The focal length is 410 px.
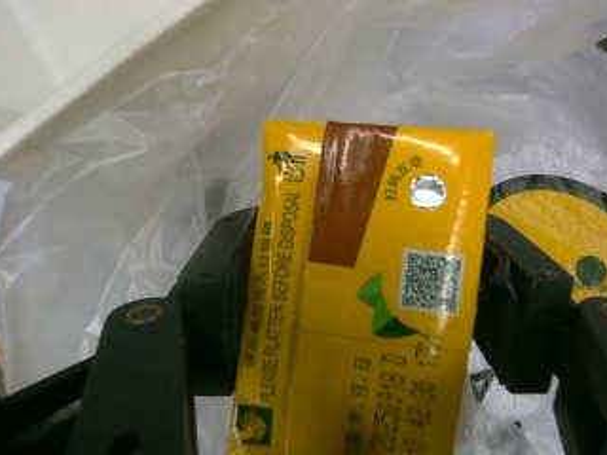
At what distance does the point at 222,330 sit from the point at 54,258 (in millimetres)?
80

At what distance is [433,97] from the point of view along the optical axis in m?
0.17

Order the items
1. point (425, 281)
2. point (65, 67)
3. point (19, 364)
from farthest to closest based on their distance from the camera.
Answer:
point (65, 67)
point (19, 364)
point (425, 281)

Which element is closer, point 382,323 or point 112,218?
point 382,323

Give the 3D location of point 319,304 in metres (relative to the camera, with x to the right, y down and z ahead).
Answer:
(0.003, 0.014, 0.074)

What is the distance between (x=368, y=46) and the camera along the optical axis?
5.94 inches

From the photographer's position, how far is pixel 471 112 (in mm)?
166

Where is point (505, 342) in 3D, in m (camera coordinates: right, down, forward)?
(0.038, 0.022, 0.075)

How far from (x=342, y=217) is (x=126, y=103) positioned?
7.8 centimetres

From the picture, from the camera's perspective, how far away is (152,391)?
0.05m

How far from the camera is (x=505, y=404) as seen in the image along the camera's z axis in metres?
0.16

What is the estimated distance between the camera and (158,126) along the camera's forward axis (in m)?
0.12

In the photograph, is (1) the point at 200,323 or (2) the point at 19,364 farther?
(2) the point at 19,364

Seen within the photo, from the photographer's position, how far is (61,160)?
118 millimetres

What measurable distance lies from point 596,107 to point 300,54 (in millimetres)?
119

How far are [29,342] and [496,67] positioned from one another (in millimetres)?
195

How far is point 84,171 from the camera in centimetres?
11.8
